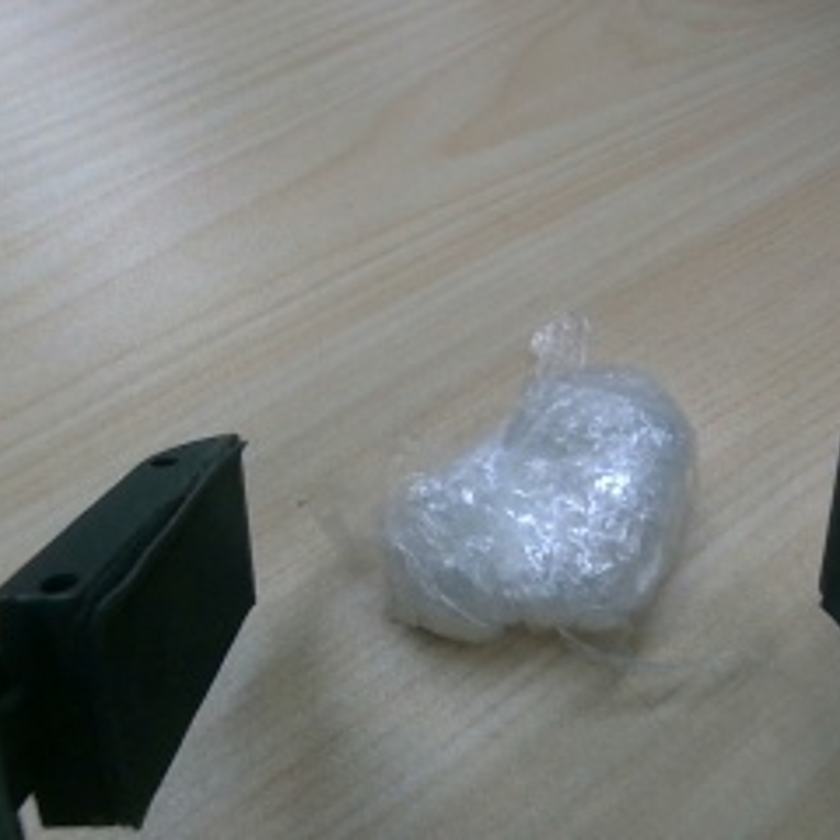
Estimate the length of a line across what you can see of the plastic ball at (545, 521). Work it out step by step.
True span ≈ 4.5 cm
Edges: (444, 636), (660, 393)
Span in the image = sqrt((660 - 444)^2 + (636 - 393)^2) = 325 px
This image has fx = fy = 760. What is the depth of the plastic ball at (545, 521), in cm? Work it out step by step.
Distance = focal length * true span / span in the image = 760 * 4.5 / 325 = 10.5 cm
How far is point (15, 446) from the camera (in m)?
0.130
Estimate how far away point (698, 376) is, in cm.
13.5
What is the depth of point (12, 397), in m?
0.136
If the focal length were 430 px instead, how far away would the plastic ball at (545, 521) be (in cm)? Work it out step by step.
Distance = focal length * true span / span in the image = 430 * 4.5 / 325 = 6.0 cm
